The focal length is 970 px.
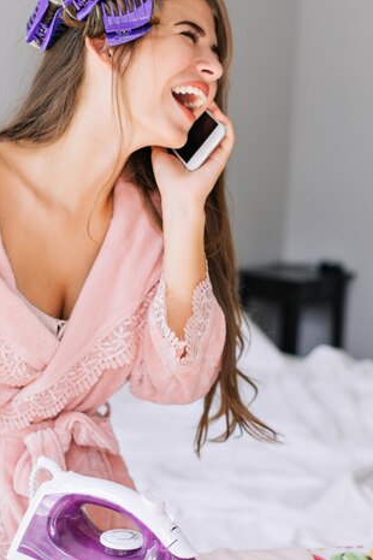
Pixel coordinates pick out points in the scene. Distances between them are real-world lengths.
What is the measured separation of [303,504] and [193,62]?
3.68 ft

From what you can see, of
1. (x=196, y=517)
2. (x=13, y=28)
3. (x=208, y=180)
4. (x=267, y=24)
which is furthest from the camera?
(x=267, y=24)

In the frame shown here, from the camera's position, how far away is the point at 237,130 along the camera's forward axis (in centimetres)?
362

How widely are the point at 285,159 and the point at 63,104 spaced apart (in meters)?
2.72

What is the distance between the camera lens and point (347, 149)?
3.87m

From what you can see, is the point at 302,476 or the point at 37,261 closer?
the point at 37,261

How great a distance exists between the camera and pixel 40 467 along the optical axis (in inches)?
47.6

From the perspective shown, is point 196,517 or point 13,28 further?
point 13,28

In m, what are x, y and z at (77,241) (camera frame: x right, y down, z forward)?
(-0.16, -0.06, 1.45)

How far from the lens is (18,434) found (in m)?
1.37

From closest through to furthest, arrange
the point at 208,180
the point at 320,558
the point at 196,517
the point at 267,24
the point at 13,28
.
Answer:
1. the point at 320,558
2. the point at 208,180
3. the point at 196,517
4. the point at 13,28
5. the point at 267,24

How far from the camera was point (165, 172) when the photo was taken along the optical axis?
1445 millimetres

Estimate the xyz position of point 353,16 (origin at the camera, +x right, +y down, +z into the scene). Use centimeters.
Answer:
(66, -104, 380)

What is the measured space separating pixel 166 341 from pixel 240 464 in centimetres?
99

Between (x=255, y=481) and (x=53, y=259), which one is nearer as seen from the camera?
(x=53, y=259)

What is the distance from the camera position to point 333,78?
12.7 feet

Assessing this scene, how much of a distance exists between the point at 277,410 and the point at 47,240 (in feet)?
4.29

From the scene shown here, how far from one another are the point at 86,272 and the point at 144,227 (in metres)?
0.11

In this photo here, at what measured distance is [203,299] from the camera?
1414 millimetres

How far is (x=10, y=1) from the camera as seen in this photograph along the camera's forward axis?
2.53 meters

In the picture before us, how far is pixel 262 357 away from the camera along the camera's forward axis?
2.89m

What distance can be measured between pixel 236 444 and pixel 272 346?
24.2 inches

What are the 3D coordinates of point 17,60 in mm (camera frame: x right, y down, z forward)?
(-450, -583, 2576)
